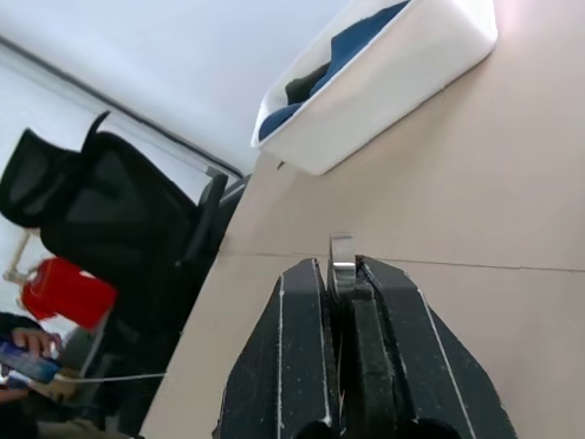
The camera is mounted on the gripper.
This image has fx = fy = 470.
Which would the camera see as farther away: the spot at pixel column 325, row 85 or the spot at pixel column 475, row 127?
the spot at pixel column 325, row 85

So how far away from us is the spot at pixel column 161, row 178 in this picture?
1078mm

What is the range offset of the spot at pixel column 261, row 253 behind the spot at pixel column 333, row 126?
152mm

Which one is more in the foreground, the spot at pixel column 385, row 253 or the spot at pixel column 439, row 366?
the spot at pixel column 439, row 366

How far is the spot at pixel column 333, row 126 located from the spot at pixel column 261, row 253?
218mm

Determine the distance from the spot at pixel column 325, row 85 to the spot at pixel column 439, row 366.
377mm

